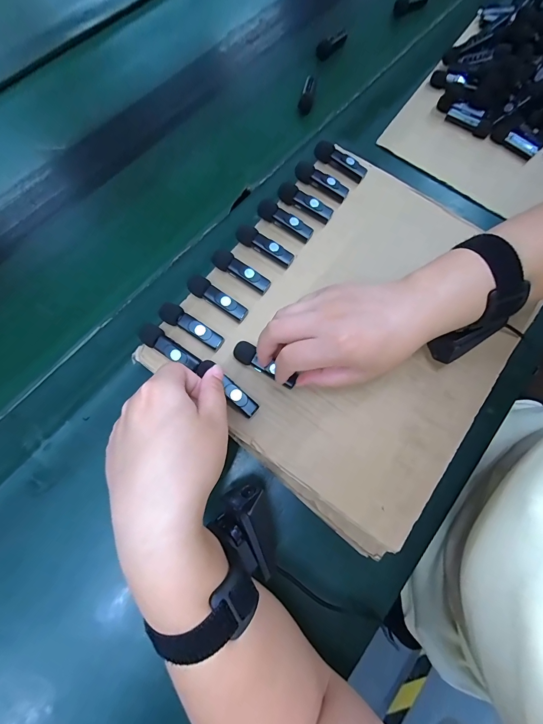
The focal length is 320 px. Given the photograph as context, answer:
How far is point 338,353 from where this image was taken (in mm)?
234

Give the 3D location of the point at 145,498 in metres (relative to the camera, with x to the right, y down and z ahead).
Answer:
(-0.067, 0.072, 0.170)

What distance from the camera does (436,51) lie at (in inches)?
19.88

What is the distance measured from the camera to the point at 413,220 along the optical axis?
1.183 feet

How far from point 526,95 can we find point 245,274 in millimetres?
458

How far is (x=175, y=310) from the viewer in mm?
307

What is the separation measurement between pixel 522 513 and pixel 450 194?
0.396 m

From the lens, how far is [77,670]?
0.284 metres

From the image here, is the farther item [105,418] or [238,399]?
[105,418]

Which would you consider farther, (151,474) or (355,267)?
(355,267)

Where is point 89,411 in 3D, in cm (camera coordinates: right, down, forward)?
(-18.7, 5.1, 33.1)

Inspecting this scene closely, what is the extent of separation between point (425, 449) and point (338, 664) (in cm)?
19.4

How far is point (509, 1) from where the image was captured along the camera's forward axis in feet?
1.861

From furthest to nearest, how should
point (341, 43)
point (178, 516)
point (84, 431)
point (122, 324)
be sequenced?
1. point (341, 43)
2. point (122, 324)
3. point (84, 431)
4. point (178, 516)

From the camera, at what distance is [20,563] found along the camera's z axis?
0.293m

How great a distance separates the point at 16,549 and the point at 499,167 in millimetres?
734

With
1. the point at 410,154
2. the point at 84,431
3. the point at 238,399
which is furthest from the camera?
the point at 410,154

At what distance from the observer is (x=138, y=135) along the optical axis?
0.581 m

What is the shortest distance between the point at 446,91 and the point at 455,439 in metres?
0.486

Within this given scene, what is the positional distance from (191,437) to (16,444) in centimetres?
24.2

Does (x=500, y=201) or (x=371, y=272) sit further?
(x=500, y=201)

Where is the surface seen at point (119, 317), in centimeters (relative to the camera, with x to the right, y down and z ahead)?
(-17.5, -5.1, 37.1)

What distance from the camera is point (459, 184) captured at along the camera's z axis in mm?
470
